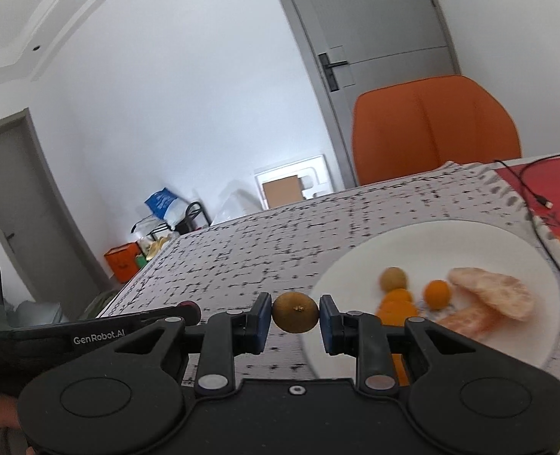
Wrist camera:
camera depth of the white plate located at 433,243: 0.246 meters
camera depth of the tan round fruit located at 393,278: 0.230 meters
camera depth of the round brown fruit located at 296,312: 0.123 meters
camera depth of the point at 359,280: 0.253 meters
